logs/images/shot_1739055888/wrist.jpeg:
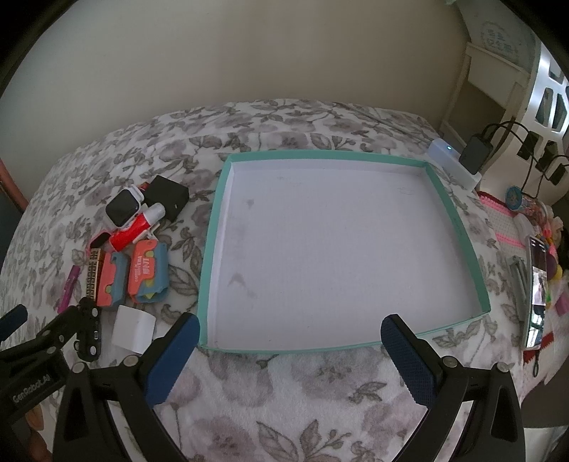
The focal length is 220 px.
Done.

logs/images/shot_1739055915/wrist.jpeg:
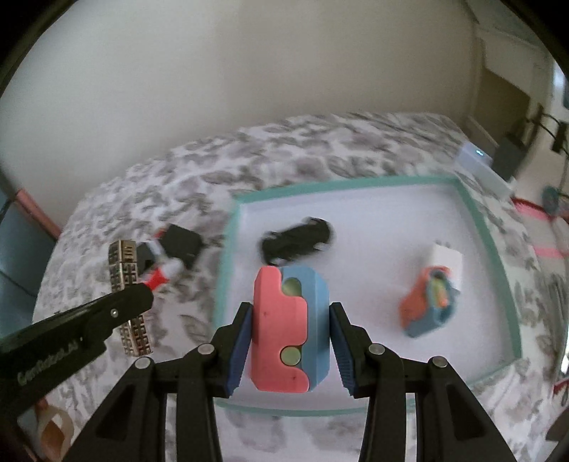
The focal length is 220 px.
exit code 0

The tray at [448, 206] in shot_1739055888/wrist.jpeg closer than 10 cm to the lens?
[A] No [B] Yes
[A] No
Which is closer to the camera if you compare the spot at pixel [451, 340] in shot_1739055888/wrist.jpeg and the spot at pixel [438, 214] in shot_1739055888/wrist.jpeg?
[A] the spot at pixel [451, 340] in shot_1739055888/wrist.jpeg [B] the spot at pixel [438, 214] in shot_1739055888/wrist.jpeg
[A] the spot at pixel [451, 340] in shot_1739055888/wrist.jpeg
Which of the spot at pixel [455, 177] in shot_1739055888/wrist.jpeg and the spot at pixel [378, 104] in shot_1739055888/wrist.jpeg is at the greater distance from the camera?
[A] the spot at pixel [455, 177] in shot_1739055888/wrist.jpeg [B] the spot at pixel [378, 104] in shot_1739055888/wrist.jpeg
[B] the spot at pixel [378, 104] in shot_1739055888/wrist.jpeg
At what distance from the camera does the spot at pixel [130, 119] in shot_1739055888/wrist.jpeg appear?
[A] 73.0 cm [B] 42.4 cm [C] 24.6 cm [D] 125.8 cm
[B] 42.4 cm
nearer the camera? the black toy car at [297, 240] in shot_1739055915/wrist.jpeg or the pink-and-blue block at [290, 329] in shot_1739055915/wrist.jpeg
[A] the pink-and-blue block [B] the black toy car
[A] the pink-and-blue block
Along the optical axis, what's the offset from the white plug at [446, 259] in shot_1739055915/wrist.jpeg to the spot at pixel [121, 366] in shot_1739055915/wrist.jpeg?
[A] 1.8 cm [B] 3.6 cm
[B] 3.6 cm
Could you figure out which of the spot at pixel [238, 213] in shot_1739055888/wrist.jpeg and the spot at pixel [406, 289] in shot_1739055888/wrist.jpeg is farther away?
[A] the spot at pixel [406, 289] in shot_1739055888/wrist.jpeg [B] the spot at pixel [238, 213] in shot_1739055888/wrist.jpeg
[B] the spot at pixel [238, 213] in shot_1739055888/wrist.jpeg
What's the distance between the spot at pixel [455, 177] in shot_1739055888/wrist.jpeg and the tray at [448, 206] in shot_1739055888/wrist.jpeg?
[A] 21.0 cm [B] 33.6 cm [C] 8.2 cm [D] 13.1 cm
[D] 13.1 cm
